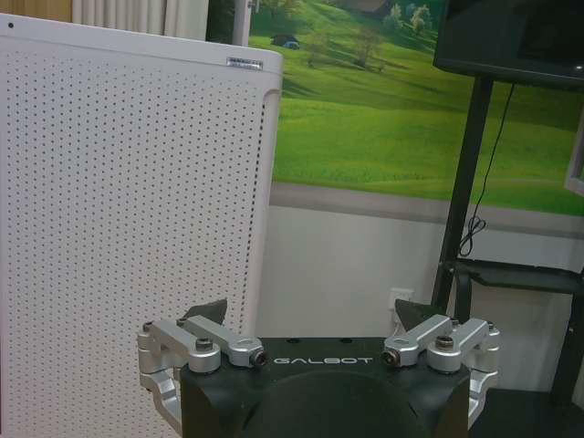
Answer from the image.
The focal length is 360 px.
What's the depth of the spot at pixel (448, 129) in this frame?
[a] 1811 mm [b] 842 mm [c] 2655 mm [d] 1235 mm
d
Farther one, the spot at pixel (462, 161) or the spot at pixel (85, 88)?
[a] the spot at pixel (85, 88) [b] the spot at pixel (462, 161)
b
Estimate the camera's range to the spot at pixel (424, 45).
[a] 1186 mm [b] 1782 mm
a
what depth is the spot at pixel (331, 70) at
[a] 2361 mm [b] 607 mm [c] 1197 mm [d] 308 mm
c
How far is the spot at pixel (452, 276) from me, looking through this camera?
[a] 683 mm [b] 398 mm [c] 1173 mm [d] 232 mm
c
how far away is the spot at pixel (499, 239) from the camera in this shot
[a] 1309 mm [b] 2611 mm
a
